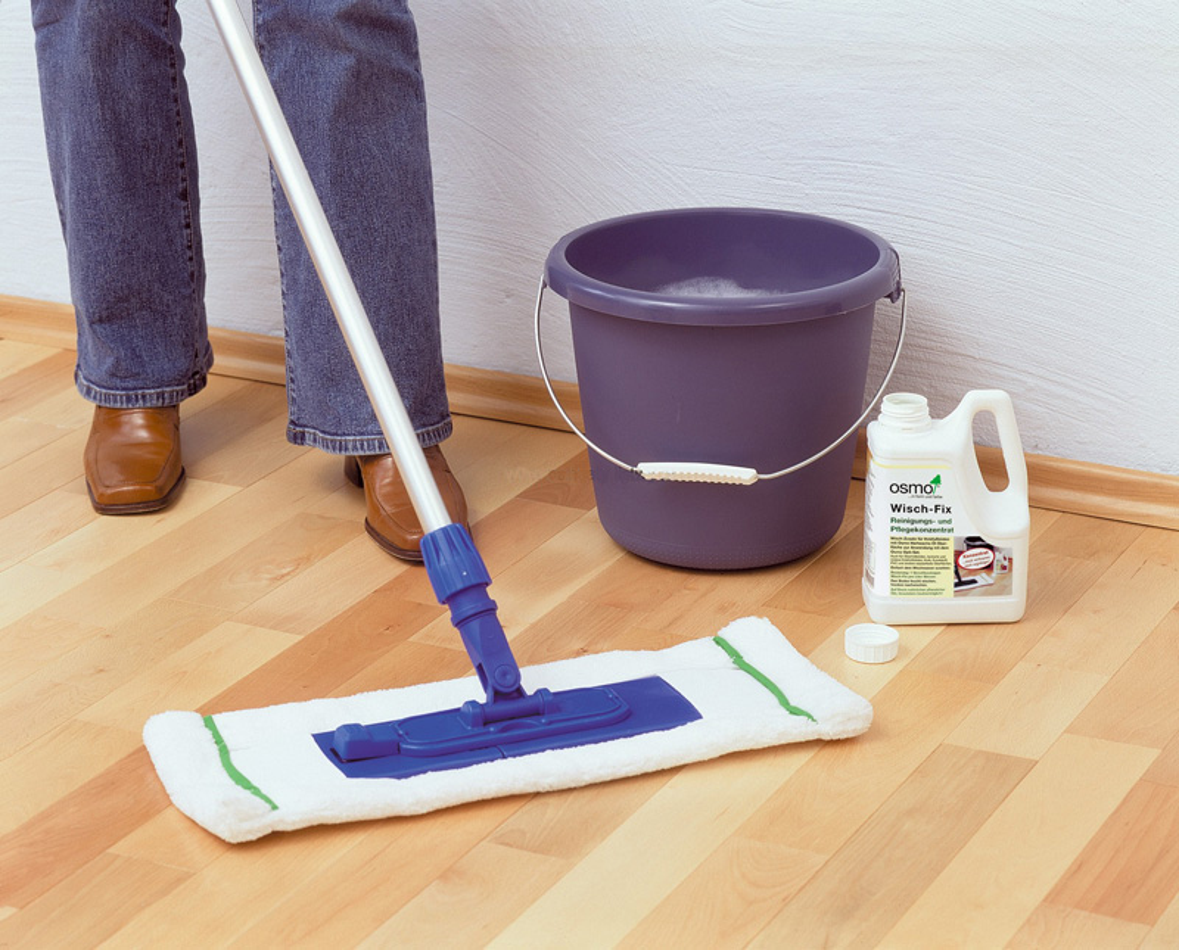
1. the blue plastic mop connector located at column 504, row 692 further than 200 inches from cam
no
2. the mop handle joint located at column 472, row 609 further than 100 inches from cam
no
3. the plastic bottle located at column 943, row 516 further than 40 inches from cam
yes
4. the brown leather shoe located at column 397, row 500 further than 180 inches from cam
no
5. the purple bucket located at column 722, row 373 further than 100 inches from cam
no
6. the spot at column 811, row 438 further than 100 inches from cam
no
